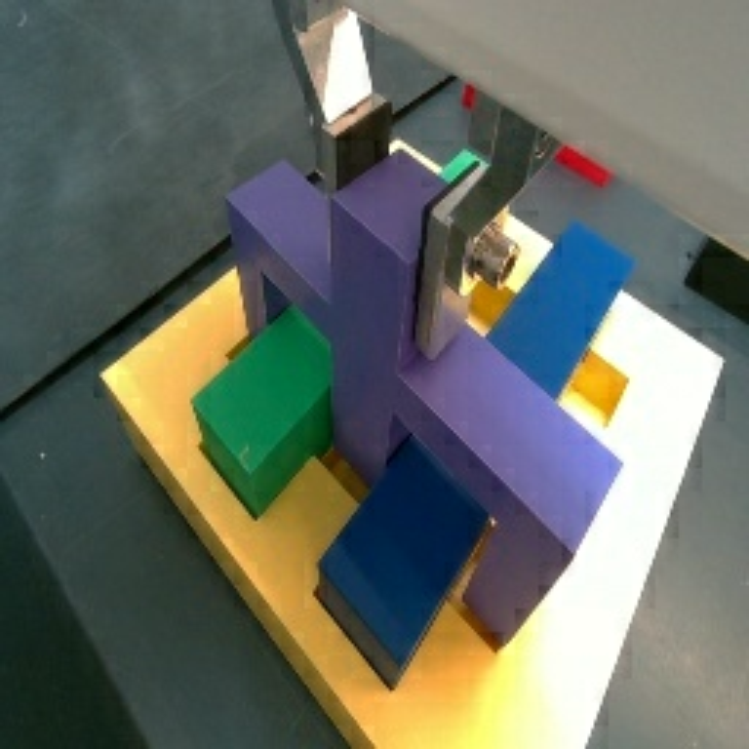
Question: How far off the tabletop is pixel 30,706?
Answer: Roughly 4.8 cm

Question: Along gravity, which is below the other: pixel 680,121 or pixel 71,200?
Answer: Pixel 71,200

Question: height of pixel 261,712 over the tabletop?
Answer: Roughly 0.0 cm

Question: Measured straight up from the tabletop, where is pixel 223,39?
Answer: Roughly 8.1 cm

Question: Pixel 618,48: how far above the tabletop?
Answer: Roughly 20.6 cm

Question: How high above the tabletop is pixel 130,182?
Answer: Roughly 4.9 cm

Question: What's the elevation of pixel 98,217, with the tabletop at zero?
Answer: Roughly 4.4 cm

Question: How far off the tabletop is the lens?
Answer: Roughly 22.9 cm

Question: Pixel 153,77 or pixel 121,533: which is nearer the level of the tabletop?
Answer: Pixel 121,533

